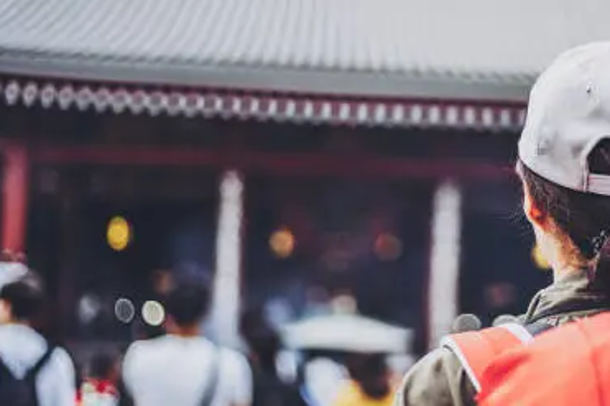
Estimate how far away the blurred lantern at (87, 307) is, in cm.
1359.0
